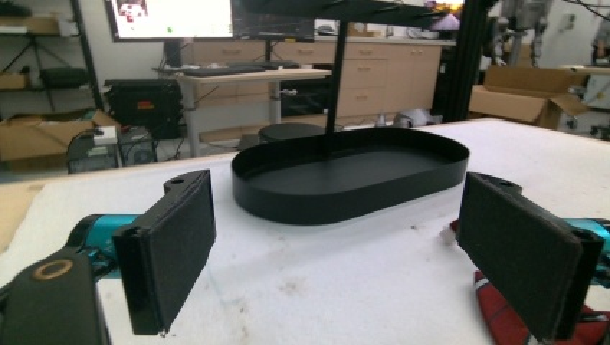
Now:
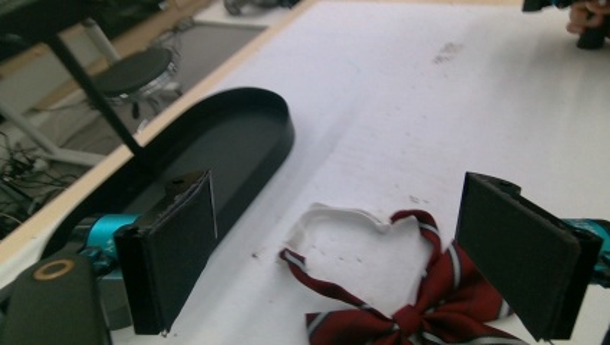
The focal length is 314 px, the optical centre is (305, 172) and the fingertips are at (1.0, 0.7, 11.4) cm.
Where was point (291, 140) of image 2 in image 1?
[460, 177]
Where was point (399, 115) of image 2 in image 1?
[586, 198]
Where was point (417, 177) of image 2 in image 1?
out of view
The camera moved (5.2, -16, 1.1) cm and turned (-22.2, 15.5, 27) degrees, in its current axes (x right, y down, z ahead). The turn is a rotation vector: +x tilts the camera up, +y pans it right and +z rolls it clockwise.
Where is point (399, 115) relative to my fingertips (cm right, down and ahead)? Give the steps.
In image 1: (586, 198)
Lens distortion: small
With the camera's turn undone = (586, 198) rotated by (22.2, -15.5, -27) degrees = (440, -23)
Disparity in y = -23 − 115 = -138 px
Pixels from centre = -23 − 172 = -195 px
Depth = (focal length × move down − pixels from centre × move ahead) / disparity = (314 × (-16) − (-195) × 1.1) / (-138) = (-5024 − (-214.5)) / (-138) = -4809.5 / (-138) = 34.9 cm
Right of the camera = (x − centre x) × depth / focal length = (399 − 305) × 34.9 / 314 = 10.4 cm
Down from the camera = (y − centre y) × depth / focal length = (115 − 172) × 34.9 / 314 = -6.3 cm
From the fingertips = (right, down, depth) − fingertips = (10.4, -6.3, 34.9) − (1.0, 0.7, 11.4) = (9.4, -7.0, 23.5) cm
Would the fingertips close on that exact spot? no
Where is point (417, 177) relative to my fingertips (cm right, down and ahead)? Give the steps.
In image 1: out of view, so can't triangulate
Estimated depth ≈ 28.6 cm
Right of the camera = (x − centre x) × depth / focal length = (417 − 305) × 28.6 / 314 = 10.2 cm
Down from the camera = (y − centre y) × depth / focal length = (177 − 172) × 28.6 / 314 = 0.5 cm
From the fingertips = (right, down, depth) − fingertips = (10.2, 0.5, 28.6) − (1.0, 0.7, 11.4) = (9.2, -0.2, 17.2) cm
Would the fingertips close on that exact spot? no
